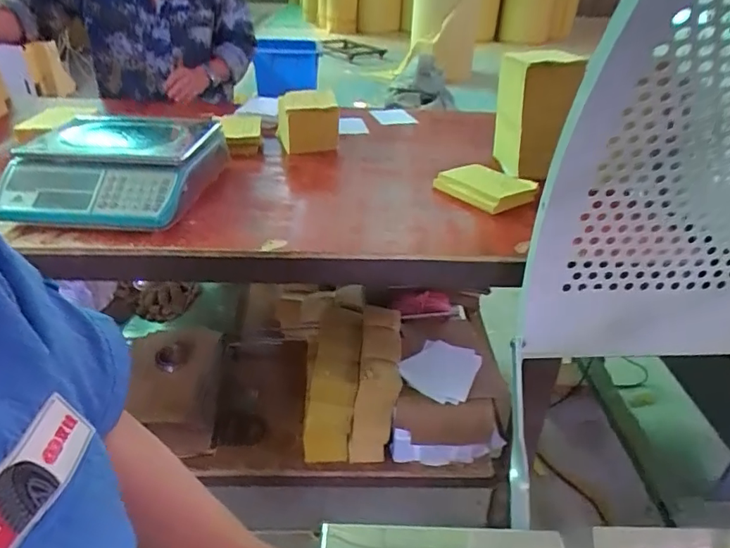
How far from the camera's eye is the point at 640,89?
0.492 meters

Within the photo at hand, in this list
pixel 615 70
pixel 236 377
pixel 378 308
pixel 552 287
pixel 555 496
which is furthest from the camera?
pixel 555 496

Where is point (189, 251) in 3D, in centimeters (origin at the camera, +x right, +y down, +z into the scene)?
(-27.0, -3.4, 78.4)

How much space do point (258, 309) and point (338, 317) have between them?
0.367 m

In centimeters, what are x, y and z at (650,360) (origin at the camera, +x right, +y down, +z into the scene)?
(99.3, 30.2, 177.3)

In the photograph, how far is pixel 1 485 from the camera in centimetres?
18.9

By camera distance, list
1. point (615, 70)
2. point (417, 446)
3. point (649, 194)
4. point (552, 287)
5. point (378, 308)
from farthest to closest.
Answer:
1. point (378, 308)
2. point (417, 446)
3. point (552, 287)
4. point (649, 194)
5. point (615, 70)

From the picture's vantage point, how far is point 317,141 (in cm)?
115.8

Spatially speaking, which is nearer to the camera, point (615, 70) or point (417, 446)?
point (615, 70)

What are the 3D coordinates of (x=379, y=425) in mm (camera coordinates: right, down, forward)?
(29, 302, 1014)

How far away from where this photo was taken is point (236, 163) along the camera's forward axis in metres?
1.067

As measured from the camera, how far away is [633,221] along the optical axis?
60.9 centimetres

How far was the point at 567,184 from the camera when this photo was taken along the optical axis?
0.570m

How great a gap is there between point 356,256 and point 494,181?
433 millimetres

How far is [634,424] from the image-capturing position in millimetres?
1511

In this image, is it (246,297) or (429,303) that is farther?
(246,297)

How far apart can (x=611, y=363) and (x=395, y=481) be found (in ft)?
3.513

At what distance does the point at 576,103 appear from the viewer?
1.602 ft

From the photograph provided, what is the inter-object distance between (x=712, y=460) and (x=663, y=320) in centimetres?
102.8

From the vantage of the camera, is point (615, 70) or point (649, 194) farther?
point (649, 194)

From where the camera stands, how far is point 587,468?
5.110ft

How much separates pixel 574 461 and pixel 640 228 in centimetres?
119.2

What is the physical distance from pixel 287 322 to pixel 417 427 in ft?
1.537
